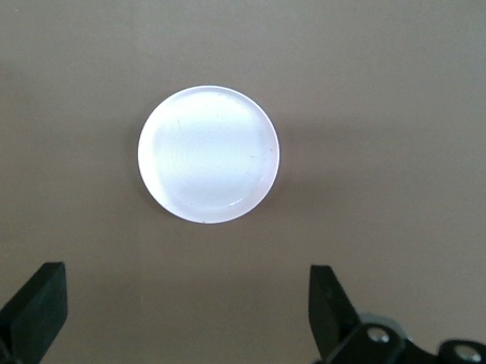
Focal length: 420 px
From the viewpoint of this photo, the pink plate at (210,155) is 56 centimetres away.
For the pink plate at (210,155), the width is 19 centimetres.
